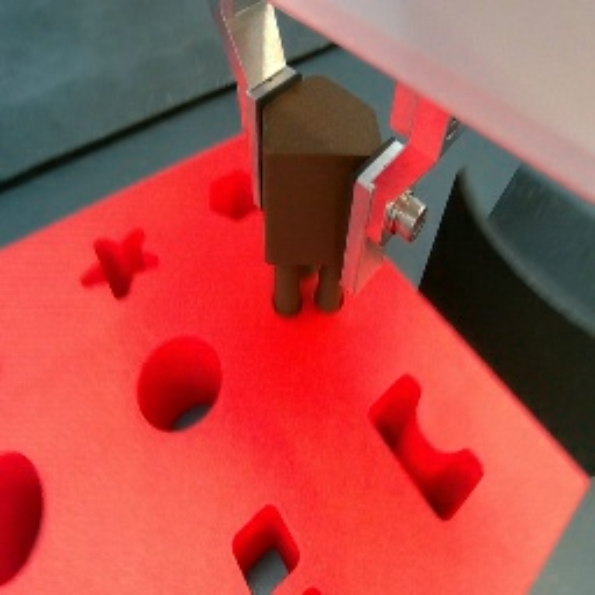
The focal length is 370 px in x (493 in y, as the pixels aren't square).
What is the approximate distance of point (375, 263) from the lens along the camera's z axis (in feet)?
0.432

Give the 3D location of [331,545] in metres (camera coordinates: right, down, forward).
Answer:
(0.014, 0.063, 0.124)

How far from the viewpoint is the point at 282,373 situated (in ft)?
0.511

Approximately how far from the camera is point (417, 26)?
6.5cm

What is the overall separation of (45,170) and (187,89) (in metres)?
0.135

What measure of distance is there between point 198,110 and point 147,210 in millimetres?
179

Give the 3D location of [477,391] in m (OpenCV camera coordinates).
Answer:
(0.079, 0.029, 0.153)

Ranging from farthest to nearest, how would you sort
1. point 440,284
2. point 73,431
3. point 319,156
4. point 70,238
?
point 440,284, point 70,238, point 73,431, point 319,156

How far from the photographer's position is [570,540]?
0.563 ft

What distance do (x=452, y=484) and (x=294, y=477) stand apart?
70mm

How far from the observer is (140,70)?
32.6 centimetres

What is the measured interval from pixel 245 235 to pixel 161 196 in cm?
5.6

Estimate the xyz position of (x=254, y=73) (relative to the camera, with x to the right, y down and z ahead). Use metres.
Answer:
(-0.012, -0.059, 0.125)

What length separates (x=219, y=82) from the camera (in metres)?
0.362

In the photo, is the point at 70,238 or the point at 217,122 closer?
the point at 70,238

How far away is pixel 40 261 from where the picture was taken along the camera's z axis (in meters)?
0.183

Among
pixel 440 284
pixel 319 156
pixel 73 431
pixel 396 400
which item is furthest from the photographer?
pixel 440 284

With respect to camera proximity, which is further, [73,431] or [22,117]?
[22,117]

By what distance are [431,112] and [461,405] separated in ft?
0.317

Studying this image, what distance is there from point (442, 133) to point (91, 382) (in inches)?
5.79

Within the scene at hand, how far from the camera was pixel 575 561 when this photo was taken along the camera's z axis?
167 mm

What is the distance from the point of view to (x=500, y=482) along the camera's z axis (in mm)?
135

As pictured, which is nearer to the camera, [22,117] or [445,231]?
[445,231]
